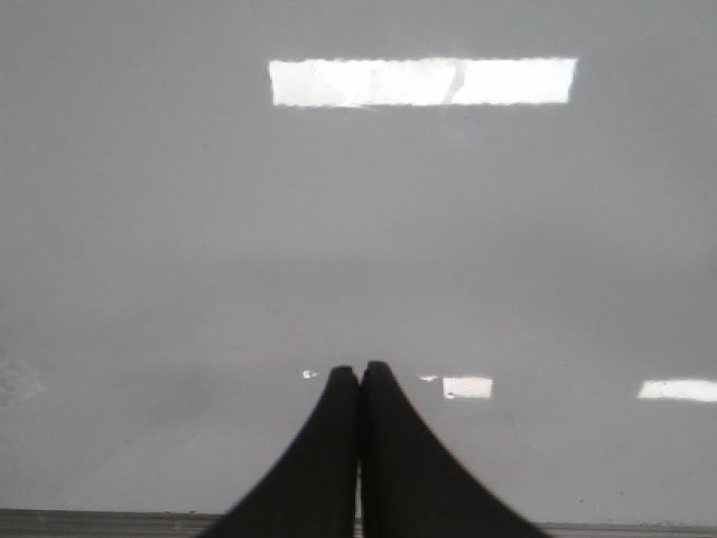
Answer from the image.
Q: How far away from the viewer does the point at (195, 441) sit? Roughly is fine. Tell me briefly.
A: Somewhere near 305 mm.
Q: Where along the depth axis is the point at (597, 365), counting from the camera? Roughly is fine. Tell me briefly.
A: Roughly 306 mm.
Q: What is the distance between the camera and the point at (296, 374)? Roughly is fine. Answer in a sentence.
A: I'd estimate 308 mm.
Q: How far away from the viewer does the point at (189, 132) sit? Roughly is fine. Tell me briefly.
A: Maybe 322 mm.
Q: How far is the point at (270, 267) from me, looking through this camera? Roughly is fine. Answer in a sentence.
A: I'd say 314 mm.
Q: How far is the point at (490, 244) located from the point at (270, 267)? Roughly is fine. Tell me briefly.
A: Approximately 126 mm.
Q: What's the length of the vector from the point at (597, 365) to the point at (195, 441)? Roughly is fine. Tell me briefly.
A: 226 mm
